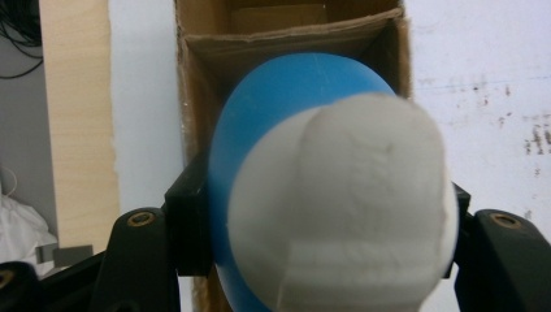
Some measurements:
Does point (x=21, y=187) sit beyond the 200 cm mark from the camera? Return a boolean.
False
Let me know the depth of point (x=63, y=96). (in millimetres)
310 mm
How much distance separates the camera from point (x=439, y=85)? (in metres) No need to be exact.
0.28 m
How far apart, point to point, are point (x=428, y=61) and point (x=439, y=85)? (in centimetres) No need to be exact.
3 cm
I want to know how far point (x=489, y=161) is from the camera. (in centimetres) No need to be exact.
28 cm
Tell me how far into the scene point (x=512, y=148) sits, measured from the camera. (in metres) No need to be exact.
0.28 m
